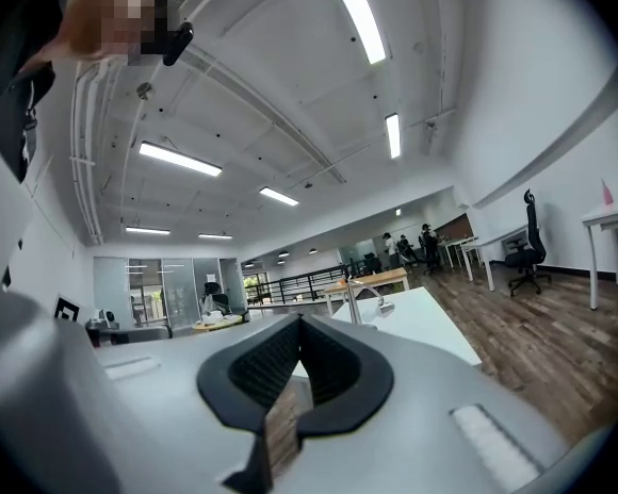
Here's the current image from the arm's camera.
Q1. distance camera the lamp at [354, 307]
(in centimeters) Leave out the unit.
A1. 60.7

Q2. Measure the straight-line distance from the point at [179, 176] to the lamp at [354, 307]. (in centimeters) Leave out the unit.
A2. 422.6

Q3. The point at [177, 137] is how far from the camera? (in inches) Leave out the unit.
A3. 74.8

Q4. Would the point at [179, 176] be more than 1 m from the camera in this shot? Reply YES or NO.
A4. YES

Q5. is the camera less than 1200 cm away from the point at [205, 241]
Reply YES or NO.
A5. YES

